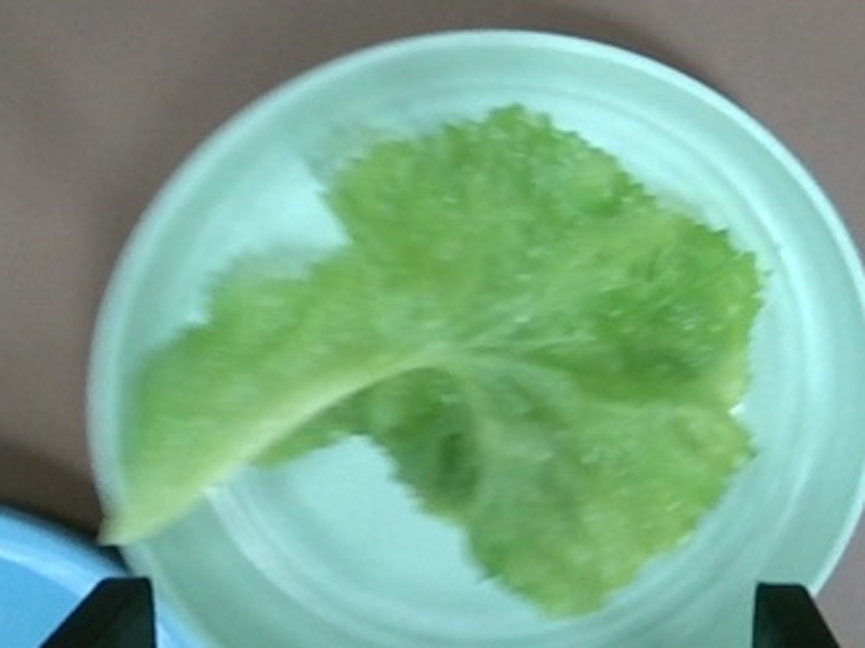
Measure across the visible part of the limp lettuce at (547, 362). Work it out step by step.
Actual size ≈ 14.0 cm
Opposite edges: (210, 307), (741, 394)
Size in the image = √((741 - 210)² + (394 - 307)²) = 538 px
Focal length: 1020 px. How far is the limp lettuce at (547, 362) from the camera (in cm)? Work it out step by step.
Distance from the camera = focal length · actual size / size in the image = 1020 · 14.0 / 538 = 26.5 cm
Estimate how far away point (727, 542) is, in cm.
28.2
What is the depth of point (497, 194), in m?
0.254
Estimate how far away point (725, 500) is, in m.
0.278
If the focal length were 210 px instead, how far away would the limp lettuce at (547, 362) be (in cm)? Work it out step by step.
Distance from the camera = focal length · actual size / size in the image = 210 · 14.0 / 538 = 5.5 cm
